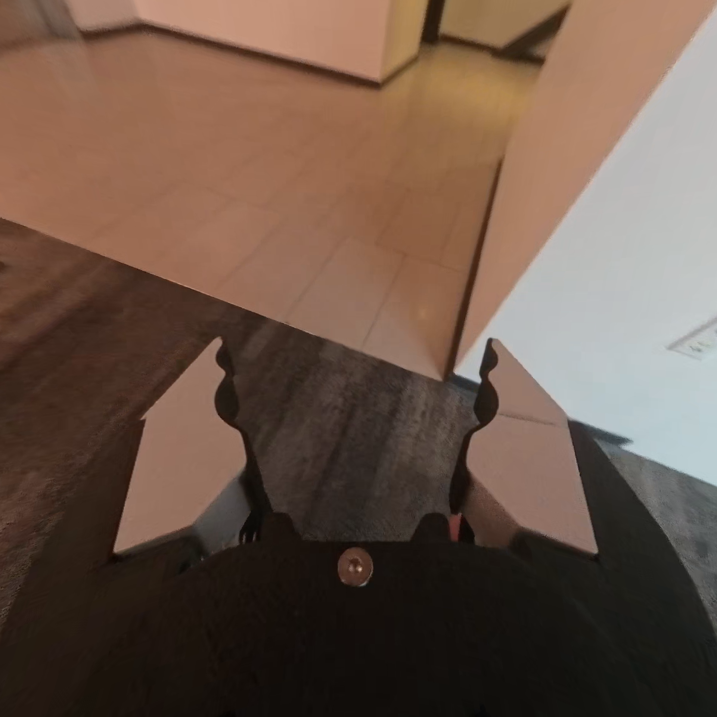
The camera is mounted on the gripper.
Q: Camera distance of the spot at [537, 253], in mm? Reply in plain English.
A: In camera coordinates, the spot at [537, 253] has a depth of 613mm.
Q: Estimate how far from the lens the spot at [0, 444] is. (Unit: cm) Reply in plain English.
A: From where the picture was taken, the spot at [0, 444] is about 79.2cm away.
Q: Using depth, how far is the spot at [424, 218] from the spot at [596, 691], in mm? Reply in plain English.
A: A straight line from the spot at [424, 218] to the spot at [596, 691] would be 1779mm long.
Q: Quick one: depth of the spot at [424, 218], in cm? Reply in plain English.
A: Seen from the camera, the spot at [424, 218] lies at a depth of 160.1cm.
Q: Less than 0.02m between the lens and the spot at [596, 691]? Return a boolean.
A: False
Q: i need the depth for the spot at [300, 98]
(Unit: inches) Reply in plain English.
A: The spot at [300, 98] sits 95.3in from the camera.
